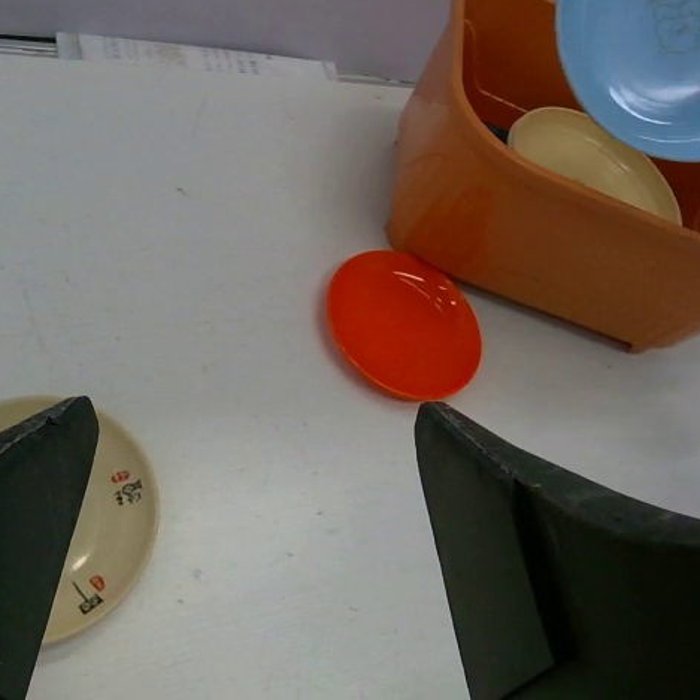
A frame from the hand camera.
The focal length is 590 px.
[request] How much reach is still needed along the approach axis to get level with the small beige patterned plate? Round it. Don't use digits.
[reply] seven centimetres
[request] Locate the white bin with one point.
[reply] not found
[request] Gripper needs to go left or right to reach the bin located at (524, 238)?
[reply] right
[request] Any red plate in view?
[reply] yep
